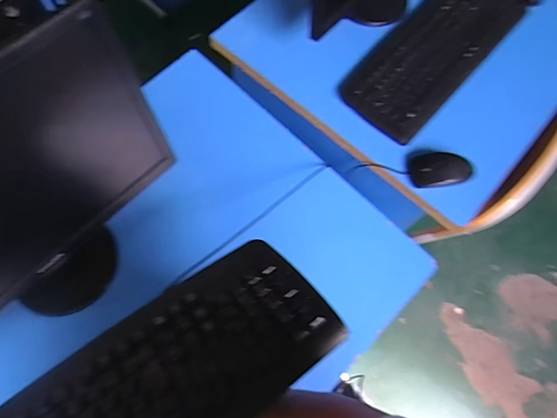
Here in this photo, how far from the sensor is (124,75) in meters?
1.909

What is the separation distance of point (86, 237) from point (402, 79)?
64.5 cm

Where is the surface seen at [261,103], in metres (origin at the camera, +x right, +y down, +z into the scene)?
(-0.035, -0.208, 0.755)

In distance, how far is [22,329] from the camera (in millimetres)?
564

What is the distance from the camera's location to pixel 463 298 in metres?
1.480

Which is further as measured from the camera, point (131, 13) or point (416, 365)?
point (131, 13)

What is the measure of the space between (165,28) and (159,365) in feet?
6.328

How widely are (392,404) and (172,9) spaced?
1.966 meters

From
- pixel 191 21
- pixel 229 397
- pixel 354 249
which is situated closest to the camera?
pixel 229 397

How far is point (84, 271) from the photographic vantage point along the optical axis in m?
0.604

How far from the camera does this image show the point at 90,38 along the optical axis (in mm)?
1773

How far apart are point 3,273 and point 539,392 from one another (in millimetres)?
1659

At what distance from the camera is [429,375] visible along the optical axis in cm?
134.9

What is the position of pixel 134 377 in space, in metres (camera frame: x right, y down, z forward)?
(-0.133, 0.156, 0.352)

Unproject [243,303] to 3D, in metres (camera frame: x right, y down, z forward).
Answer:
(-0.035, 0.094, 0.384)

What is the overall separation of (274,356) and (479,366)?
133.5cm

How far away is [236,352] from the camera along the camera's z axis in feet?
1.149

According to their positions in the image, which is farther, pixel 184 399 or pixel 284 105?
pixel 284 105

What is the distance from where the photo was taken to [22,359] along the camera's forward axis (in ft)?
1.839

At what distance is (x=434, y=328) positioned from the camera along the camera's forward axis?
1.413m

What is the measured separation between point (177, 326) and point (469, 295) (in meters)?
1.384

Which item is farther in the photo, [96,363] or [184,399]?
[96,363]

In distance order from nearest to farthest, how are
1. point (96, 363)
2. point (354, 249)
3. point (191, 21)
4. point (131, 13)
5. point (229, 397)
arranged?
point (229, 397) → point (96, 363) → point (354, 249) → point (131, 13) → point (191, 21)
